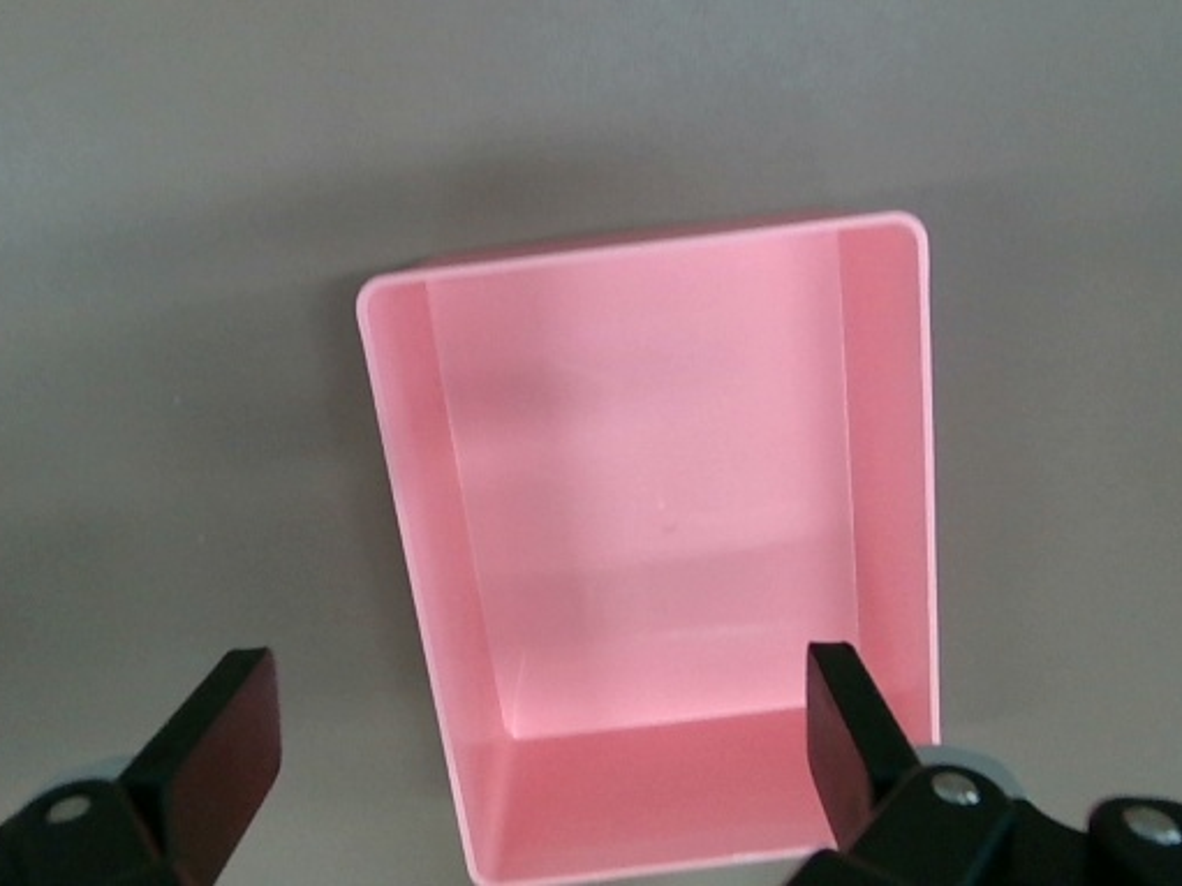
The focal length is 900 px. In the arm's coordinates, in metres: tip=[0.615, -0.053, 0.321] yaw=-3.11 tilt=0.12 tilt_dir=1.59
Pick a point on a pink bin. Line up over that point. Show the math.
Pink bin: at (875, 447)
Spot straight below the gripper: (575, 304)
Gap right in the picture ≈ 0.153 m
Gap up in the picture ≈ -0.070 m
Picture right, in the arm's axes = (cos(yaw), sin(yaw)) = (cos(-3.11), sin(-3.11)) = (-1.000, -0.032)
Picture up, in the arm's axes = (-sin(yaw), cos(yaw)) = (0.032, -1.000)
Move = gap right × picture right + gap up × picture up = 0.153 × (-1.000, -0.032) + (-0.070) × (0.032, -1.000) = (-0.155, 0.065) m
New position = tip + move = (0.615, -0.053) + (-0.155, 0.065) = (0.460, 0.012) m
Distance to move = √((-0.155)² + 0.065²) = 0.168 m
Lined up before moving (within 0.02 m)? 0.168 ≥ 0.02, so no
